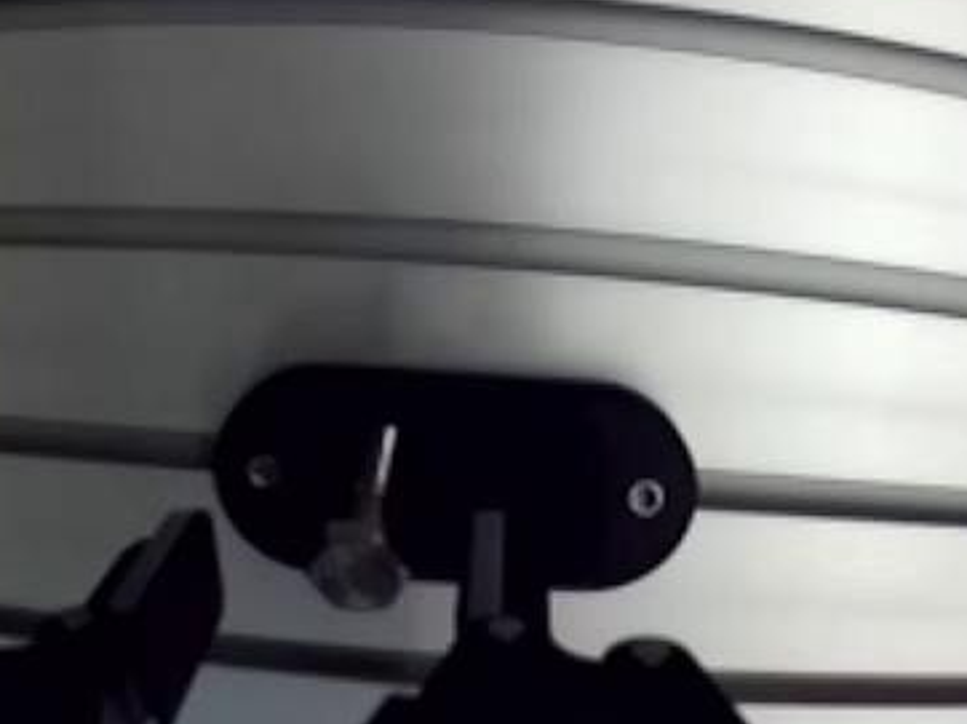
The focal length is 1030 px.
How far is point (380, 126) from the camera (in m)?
0.205
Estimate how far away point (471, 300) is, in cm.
21.6
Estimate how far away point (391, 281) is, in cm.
21.5
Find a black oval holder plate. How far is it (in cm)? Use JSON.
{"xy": [527, 447], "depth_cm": 21.4}
